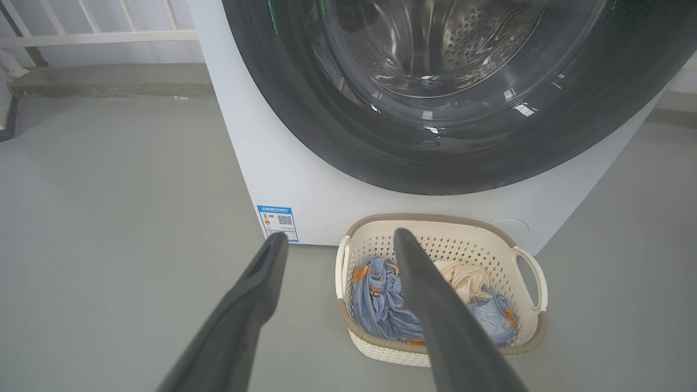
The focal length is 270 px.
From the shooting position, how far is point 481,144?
343 millimetres

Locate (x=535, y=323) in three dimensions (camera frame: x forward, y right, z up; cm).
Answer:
(34.5, 24.9, -17.7)

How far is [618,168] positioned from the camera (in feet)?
2.636

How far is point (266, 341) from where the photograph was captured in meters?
0.436

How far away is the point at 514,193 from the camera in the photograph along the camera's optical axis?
427 mm

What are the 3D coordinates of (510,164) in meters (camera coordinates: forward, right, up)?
(0.345, 0.211, 0.031)

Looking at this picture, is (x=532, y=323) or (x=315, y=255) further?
(x=315, y=255)

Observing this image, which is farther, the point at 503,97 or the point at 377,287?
the point at 377,287

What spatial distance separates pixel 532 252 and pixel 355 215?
367 mm

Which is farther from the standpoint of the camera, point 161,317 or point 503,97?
point 161,317

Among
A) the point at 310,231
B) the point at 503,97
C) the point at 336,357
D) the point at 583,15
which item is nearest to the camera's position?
the point at 583,15

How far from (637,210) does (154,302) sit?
3.720ft

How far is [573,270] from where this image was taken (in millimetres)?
531

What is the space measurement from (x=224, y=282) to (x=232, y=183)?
0.948 ft

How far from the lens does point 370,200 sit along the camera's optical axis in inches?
18.06

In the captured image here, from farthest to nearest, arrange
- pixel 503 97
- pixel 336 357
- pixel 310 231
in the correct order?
pixel 310 231, pixel 336 357, pixel 503 97

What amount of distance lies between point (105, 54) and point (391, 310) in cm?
144.1

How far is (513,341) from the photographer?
1.178 feet

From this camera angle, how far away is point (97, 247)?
0.562 metres

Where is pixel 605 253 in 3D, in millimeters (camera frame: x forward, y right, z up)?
(563, 564, -143)

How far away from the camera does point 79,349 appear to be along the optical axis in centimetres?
41.3

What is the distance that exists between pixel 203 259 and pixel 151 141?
545 mm

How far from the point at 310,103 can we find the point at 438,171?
19.0 centimetres
